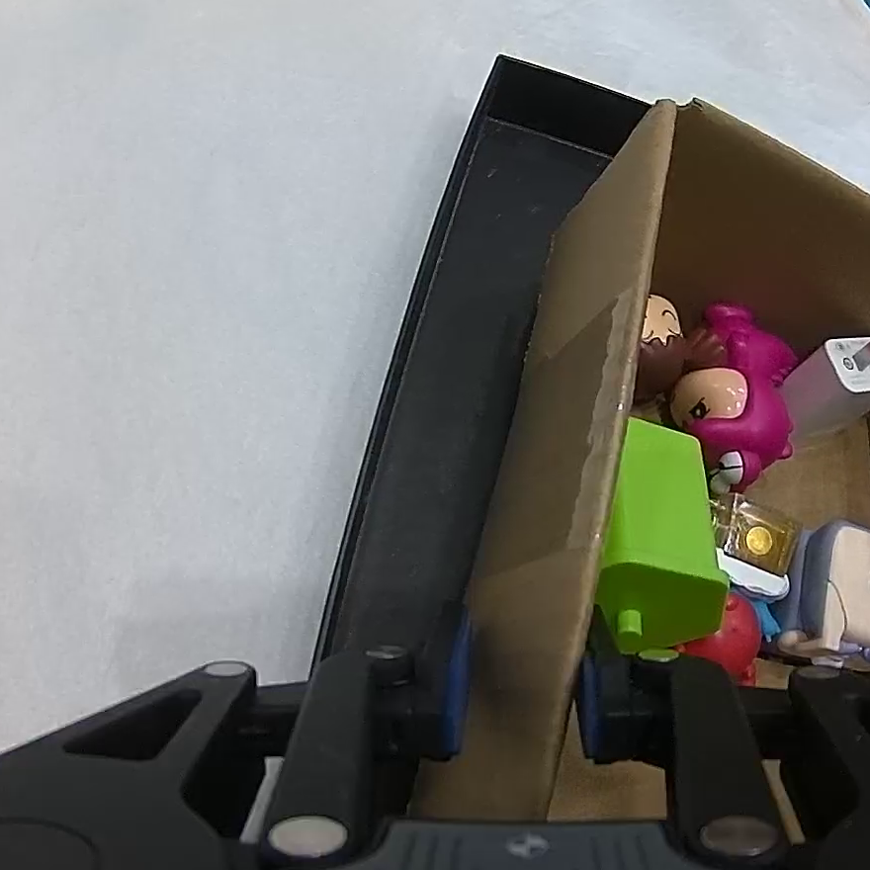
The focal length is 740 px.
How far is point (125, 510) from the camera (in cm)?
18.2
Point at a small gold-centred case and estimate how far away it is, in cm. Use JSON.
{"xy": [760, 533], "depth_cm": 20.1}
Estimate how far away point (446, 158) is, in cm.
25.5
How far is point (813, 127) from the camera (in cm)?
33.1
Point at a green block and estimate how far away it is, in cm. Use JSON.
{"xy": [656, 548], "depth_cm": 15.6}
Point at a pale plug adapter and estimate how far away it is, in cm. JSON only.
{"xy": [840, 390], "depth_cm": 20.6}
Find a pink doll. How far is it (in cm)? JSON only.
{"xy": [736, 394], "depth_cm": 20.5}
